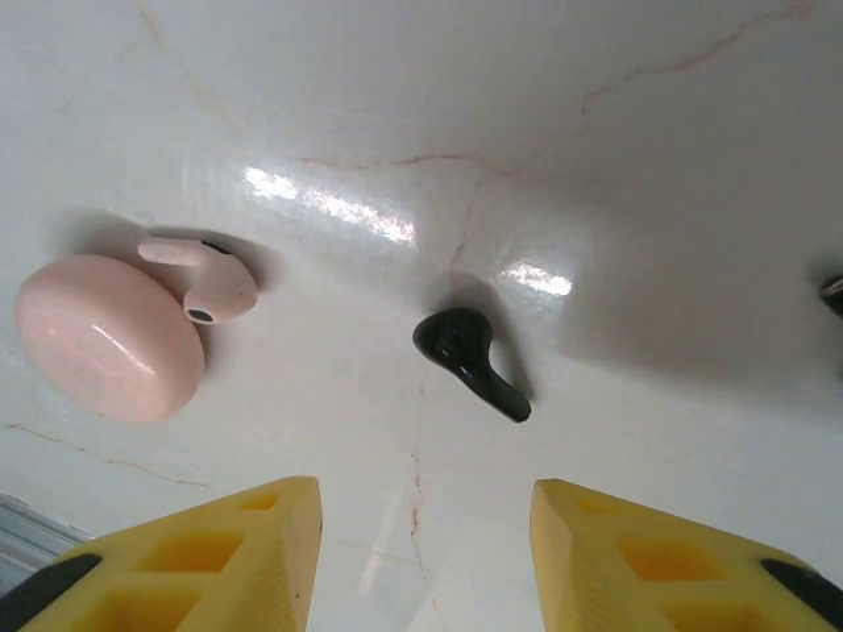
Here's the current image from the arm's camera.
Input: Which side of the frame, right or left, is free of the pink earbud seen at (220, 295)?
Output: right
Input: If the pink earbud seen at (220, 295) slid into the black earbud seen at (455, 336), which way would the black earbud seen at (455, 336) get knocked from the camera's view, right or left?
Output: right
